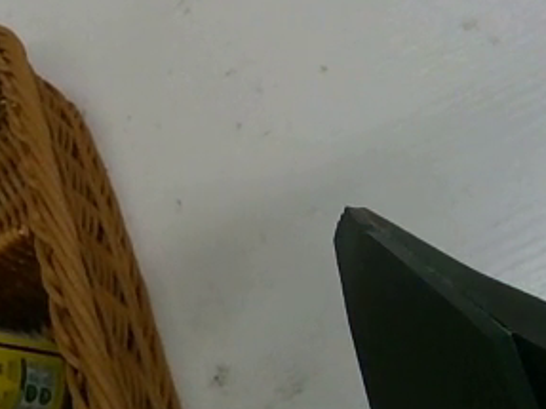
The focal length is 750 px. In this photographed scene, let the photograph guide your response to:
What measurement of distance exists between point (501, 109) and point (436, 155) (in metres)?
0.028

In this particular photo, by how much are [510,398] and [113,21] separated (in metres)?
0.351

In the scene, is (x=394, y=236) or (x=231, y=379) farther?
(x=231, y=379)

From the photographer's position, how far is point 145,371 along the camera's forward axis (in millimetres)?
290

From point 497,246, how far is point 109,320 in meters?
0.141

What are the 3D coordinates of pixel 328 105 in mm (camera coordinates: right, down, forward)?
(23, -42, 323)

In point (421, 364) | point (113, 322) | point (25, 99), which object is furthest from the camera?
point (25, 99)

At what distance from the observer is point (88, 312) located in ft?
0.859

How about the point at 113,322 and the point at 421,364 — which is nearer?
the point at 421,364

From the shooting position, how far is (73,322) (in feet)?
0.862

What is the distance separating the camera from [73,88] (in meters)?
0.392

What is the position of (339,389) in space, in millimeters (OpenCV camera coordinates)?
(23, 65, 282)

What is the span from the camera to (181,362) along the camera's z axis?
31.1 centimetres

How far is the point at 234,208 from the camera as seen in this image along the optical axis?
1.065 ft

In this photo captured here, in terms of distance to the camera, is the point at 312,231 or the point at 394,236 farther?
the point at 312,231

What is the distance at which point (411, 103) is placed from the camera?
30.7 centimetres

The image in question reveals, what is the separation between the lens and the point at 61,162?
1.030 ft

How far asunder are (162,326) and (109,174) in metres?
0.084

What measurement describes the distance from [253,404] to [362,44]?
6.08 inches

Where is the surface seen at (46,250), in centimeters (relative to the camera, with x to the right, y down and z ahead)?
(-8.7, 1.8, 28.2)

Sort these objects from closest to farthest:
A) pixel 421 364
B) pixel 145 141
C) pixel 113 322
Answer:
1. pixel 421 364
2. pixel 113 322
3. pixel 145 141

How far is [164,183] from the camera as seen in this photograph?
34.5 centimetres

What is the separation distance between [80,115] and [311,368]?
17.4 centimetres
